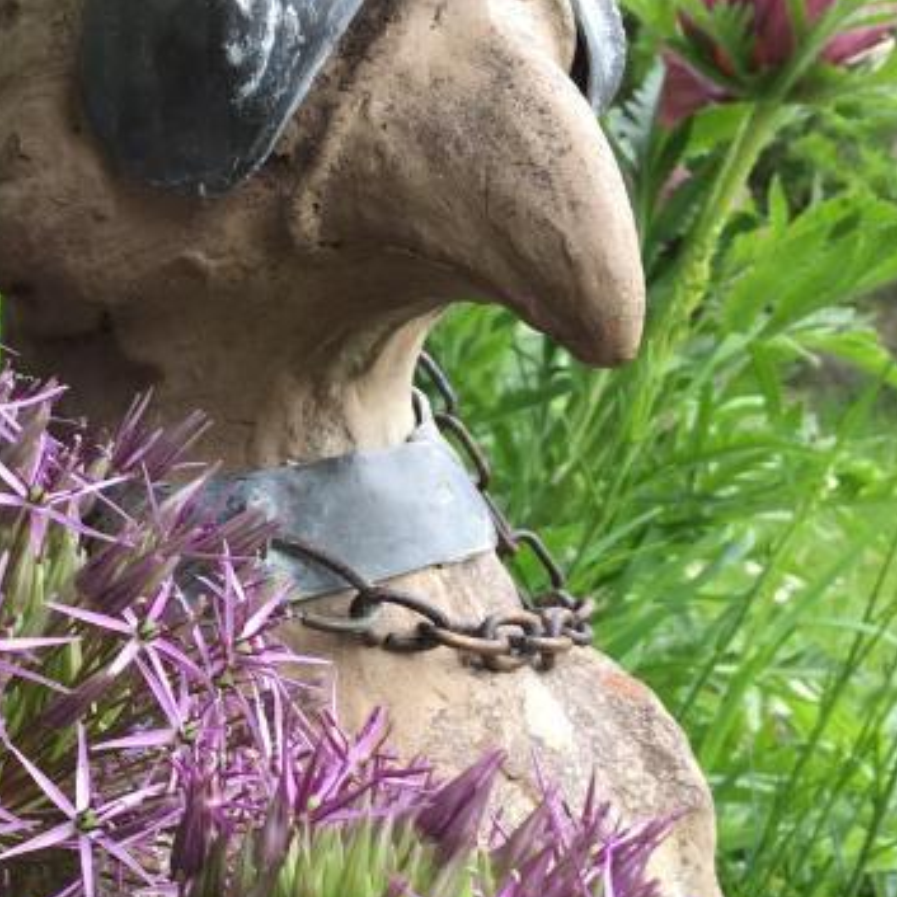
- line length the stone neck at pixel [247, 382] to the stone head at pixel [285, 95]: 0.077 metres
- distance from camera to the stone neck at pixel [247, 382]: 0.743 metres
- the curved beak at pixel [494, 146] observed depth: 0.686 metres
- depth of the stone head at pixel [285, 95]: 0.692 metres
